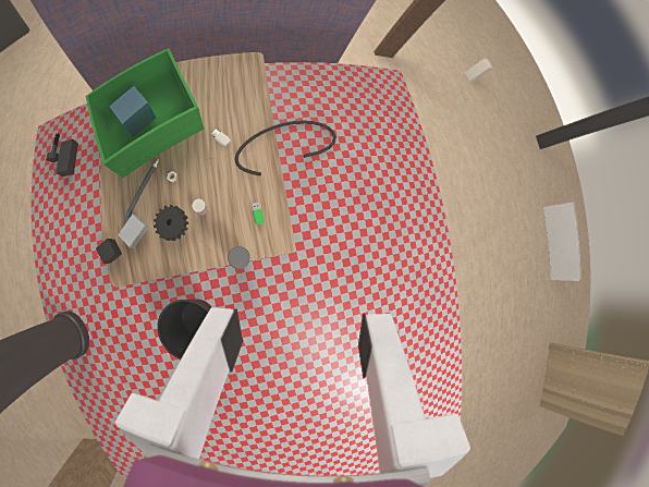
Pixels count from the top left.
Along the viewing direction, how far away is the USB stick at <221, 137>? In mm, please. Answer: 395 mm
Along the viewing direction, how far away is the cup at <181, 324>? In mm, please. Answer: 361 mm
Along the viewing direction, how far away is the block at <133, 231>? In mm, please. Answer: 331 mm
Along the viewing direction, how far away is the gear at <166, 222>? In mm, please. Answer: 350 mm
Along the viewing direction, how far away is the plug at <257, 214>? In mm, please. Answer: 408 mm
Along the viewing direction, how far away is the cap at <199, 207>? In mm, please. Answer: 360 mm
